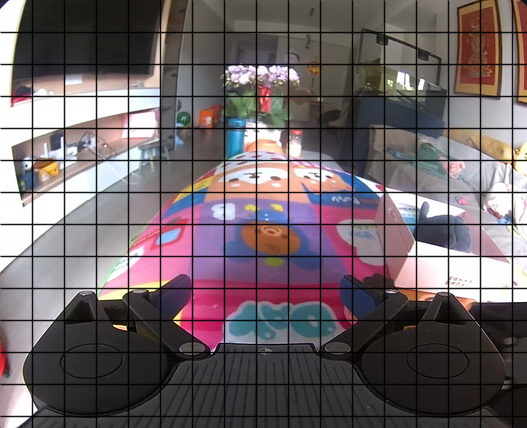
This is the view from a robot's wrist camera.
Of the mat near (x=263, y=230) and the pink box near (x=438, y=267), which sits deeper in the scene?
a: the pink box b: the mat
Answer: b
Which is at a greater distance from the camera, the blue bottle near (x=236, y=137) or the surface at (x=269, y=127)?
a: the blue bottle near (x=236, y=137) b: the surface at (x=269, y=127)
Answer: b
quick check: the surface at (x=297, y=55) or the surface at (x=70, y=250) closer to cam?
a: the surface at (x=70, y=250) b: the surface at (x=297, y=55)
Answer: a
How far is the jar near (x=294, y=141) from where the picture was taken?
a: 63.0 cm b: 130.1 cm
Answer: b
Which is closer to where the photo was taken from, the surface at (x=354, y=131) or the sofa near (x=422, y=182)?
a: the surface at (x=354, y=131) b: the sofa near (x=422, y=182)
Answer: b
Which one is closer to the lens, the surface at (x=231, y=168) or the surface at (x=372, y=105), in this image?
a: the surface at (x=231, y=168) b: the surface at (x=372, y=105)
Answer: a
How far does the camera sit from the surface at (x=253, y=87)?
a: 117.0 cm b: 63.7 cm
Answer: a
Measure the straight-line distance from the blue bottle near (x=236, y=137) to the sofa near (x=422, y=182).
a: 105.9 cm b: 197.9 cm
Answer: a
